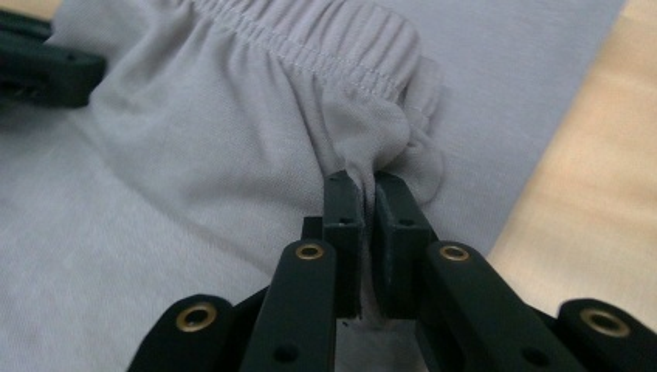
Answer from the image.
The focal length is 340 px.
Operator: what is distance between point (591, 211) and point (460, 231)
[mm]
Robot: ~57 millimetres
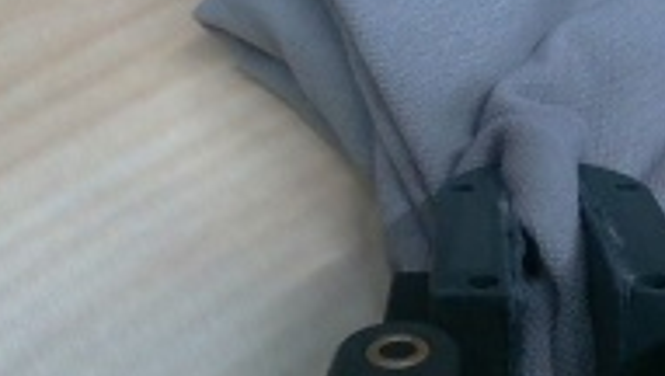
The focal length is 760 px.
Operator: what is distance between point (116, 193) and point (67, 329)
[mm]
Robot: ~23 millimetres
